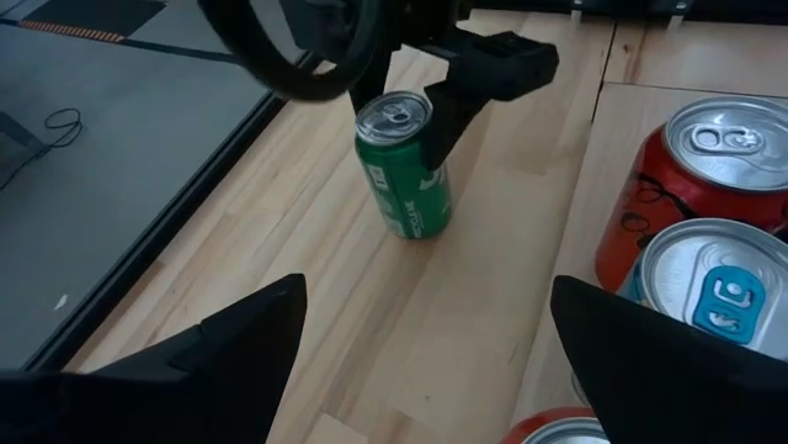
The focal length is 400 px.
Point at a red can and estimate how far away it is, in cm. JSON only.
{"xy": [709, 168], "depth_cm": 16.0}
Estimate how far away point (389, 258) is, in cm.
36.4
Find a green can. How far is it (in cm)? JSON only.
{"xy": [411, 191], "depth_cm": 30.3}
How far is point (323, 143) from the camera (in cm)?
46.9
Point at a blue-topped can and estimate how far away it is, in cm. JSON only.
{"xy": [707, 276], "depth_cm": 12.6}
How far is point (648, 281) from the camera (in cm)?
13.0
